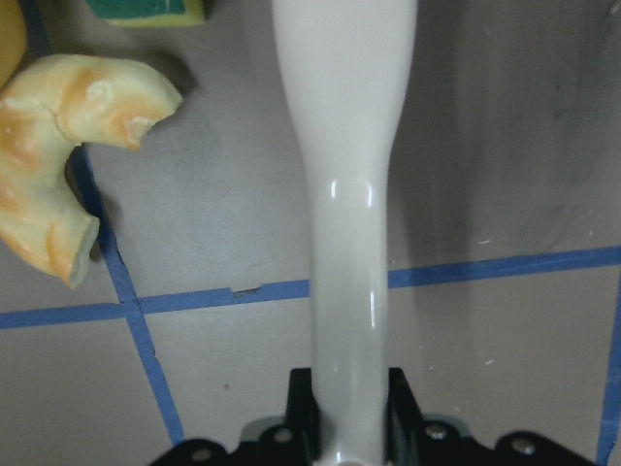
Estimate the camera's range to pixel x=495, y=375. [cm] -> 23.6 centimeters
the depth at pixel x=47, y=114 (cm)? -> 17.4 centimeters
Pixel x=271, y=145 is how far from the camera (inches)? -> 7.7 inches
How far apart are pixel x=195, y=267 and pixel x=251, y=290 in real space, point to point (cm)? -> 3.0 centimeters
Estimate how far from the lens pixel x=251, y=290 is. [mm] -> 225 millimeters
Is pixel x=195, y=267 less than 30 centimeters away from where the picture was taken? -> yes
